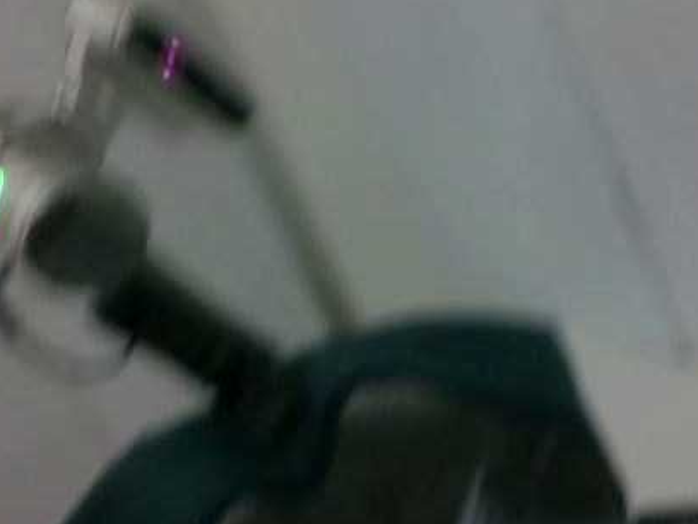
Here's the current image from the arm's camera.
Measure point <608, 122> to point <454, 184>, straight line.
(1) 398 millimetres (2) 233 millimetres
2
What depth does the camera see point <688, 48> at?
(1) 1127 millimetres (2) 577 millimetres
2
Estimate how far point <579, 269> lies from point <688, 48> in the physical scene.
(1) 252 millimetres (2) 133 millimetres (3) 70 millimetres
1
How far from the camera would you say point <579, 269> is?
(1) 796 millimetres (2) 546 millimetres
1
Which is farther from the spot the photo was taken from, point <276, 317> or point <608, 122>?
(1) point <608, 122> (2) point <276, 317>
2
the depth at point <291, 110>?
(1) 1128 millimetres (2) 577 millimetres
1
Depth comparison between point <454, 184> and point <538, 153>: which is farther?
(1) point <538, 153> (2) point <454, 184>
2
